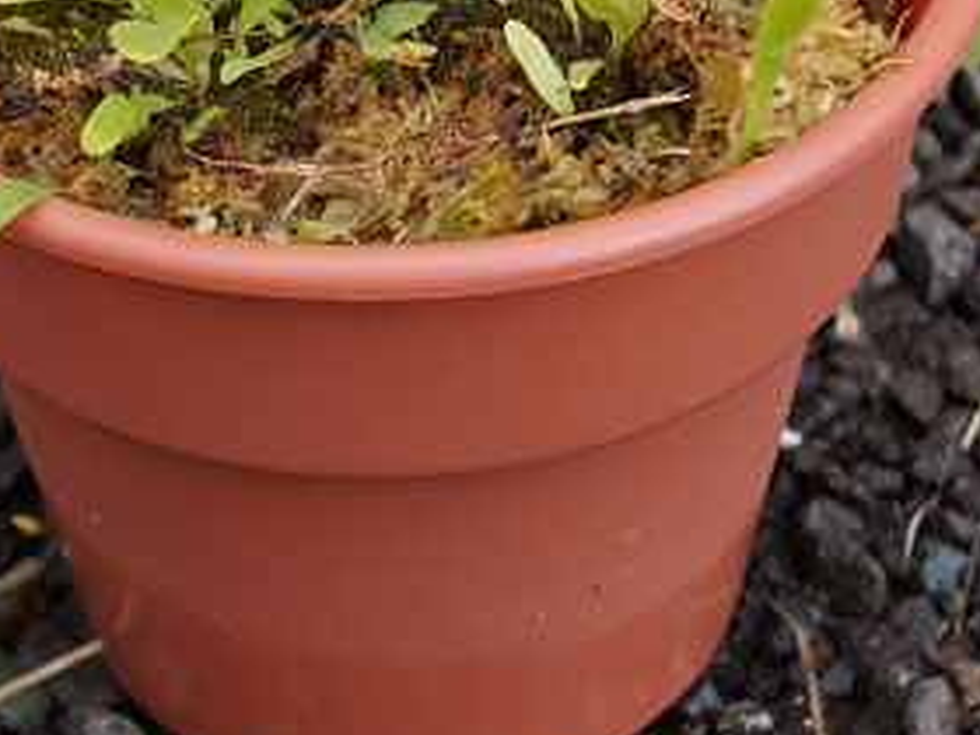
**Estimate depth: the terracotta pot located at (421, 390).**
38.9 centimeters, roughly.

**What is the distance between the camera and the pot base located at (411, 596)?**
The camera is 42.9 centimeters from the pot base located at (411, 596).

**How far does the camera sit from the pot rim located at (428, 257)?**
Maybe 37.2 centimeters.

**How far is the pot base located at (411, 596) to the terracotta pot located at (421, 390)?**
About 5.2 centimeters, straight-line.

